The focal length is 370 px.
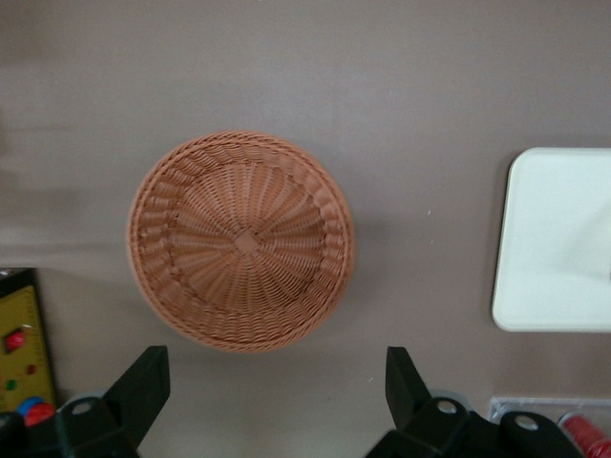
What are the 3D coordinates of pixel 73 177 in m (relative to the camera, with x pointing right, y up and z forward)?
(-0.325, 0.078, 0.511)

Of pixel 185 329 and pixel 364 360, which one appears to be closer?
pixel 185 329

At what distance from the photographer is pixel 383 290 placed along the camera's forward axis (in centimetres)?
54.8

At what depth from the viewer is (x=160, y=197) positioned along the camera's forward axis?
0.48 m

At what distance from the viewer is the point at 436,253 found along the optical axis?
53.6 centimetres

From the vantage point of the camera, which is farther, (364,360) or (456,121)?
(364,360)

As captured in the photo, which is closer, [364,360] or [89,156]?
[89,156]

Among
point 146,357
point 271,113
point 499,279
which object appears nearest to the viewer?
point 146,357

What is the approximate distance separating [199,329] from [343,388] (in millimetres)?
247

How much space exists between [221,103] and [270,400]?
0.45 meters

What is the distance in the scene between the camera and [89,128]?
0.50 meters

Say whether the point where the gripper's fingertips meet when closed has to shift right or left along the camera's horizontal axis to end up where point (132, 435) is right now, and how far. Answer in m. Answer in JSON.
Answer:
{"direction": "left", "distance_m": 0.044}

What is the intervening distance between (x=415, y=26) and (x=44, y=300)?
65.0 centimetres

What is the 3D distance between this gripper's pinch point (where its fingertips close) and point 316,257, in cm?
35.8

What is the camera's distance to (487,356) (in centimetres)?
57.2

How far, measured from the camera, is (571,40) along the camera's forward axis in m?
0.48

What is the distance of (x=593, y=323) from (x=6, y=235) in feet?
2.87

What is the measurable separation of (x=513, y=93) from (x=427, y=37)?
0.451 feet

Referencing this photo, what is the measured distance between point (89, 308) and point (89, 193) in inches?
6.89

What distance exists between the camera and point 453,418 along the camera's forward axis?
0.325ft

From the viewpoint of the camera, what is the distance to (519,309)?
0.55 metres

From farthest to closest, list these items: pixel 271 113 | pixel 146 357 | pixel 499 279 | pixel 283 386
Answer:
pixel 283 386 → pixel 499 279 → pixel 271 113 → pixel 146 357

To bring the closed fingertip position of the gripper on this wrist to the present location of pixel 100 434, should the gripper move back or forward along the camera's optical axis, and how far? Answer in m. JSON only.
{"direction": "back", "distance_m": 0.072}

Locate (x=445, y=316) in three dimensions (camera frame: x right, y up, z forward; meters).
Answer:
(0.207, -0.124, 0.557)

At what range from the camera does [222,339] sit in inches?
19.87

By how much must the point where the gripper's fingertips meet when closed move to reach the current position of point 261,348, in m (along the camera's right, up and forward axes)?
(-0.051, -0.103, 0.336)

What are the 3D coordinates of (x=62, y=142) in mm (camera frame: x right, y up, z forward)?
(-334, 124, 501)
